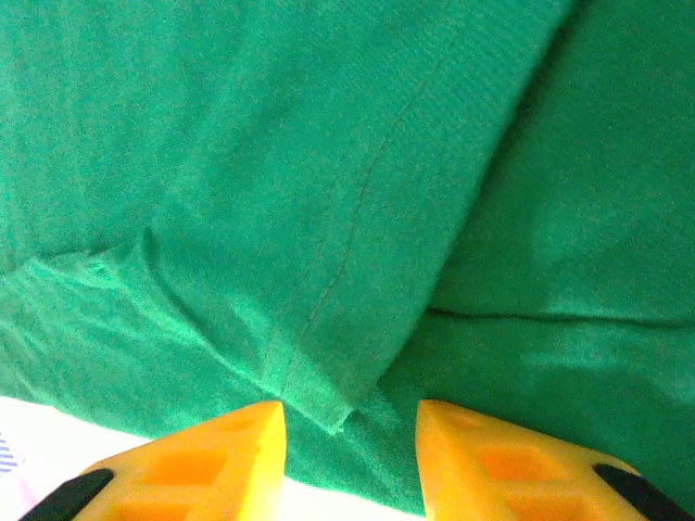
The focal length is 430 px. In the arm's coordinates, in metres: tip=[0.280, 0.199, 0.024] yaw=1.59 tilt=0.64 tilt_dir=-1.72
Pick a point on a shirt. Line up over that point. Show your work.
Shirt: at (326, 163)
Going straight down, the gripper lands at: (366, 406)
Offset right in the picture: about -0.010 m
Offset up in the picture: about 0.054 m
Picture right, in the arm's axes = (cos(yaw), sin(yaw)) = (cos(1.59), sin(1.59)) = (-0.019, 1.000)
Picture up, in the arm's axes = (-sin(yaw), cos(yaw)) = (-1.000, -0.019)
Move = offset right * picture right + offset up * picture up = -0.010 * (-0.019, 1.000) + 0.054 * (-1.000, -0.019) = (-0.054, -0.011) m
New position = tip + move = (0.280, 0.199) + (-0.054, -0.011) = (0.226, 0.188) m
Length of the move = sqrt((-0.054)^2 + (-0.011)^2) = 0.055 m
Lined up already (within 0.02 m)? 0.055 >= 0.02, so no
